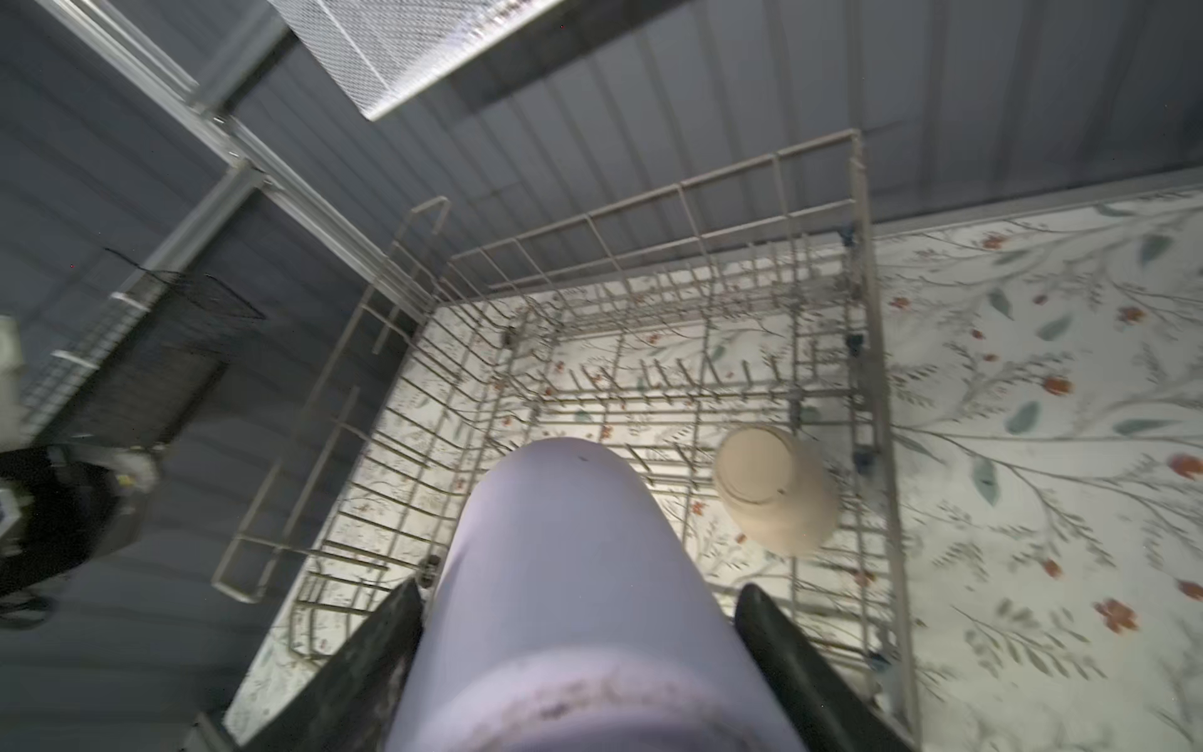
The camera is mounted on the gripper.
<question>From this photo, how wide is the beige cup?
[1] 68 mm
[2] 36 mm</question>
<answer>1</answer>
<question>Find which of the dish rack and the beige cup lies farther from the camera.
[1] the beige cup
[2] the dish rack</question>
<answer>2</answer>
